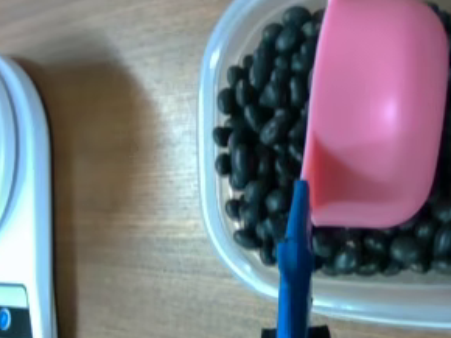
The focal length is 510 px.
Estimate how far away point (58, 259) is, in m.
0.33
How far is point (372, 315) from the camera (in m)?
0.16
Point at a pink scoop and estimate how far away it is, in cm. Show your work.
Pixel: (381, 64)
Endpoints: (309, 102), (442, 117)
Apparent span = √((442 − 309)² + (117 − 102)²) = 134 px
Real span ≈ 3.7 cm
Distance = focal length × real span ÷ apparent span = 510 × 3.7 ÷ 134 = 14.1 cm
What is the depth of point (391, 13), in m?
0.13
